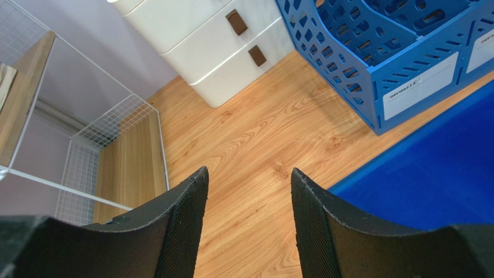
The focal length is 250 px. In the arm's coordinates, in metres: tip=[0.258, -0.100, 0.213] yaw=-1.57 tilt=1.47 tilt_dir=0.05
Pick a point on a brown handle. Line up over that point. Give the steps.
Brown handle: pixel (256, 53)
Going straight down, the gripper lands at: (328, 240)
Error right in the image ≈ -0.068 m
Error up in the image ≈ 0.329 m
Image right, in the arm's axes = (cos(yaw), sin(yaw)) = (cos(-1.57), sin(-1.57)) = (0.001, -1.000)
Image up, in the arm's axes = (-sin(yaw), cos(yaw)) = (1.000, 0.001)
Move = error right × image right + error up × image up = -0.068 × (0.001, -1.000) + 0.329 × (1.000, 0.001) = (0.329, 0.068) m
Goal = tip + move = (0.258, -0.100) + (0.329, 0.068) = (0.587, -0.032) m
Distance to move = √(0.329² + 0.068²) = 0.336 m
Lined up before the move (within 0.02 m)? 0.336 ≥ 0.02, so no
